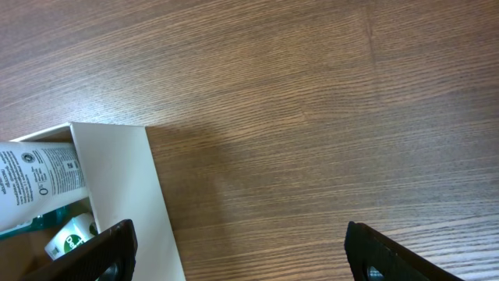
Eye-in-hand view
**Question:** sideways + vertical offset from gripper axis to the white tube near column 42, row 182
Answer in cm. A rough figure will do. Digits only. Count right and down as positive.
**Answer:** -14, 3

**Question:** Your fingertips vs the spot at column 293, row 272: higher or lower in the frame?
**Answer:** higher

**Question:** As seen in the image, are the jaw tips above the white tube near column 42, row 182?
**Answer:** no

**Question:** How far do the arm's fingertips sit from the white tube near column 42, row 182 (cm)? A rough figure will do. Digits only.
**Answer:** 16

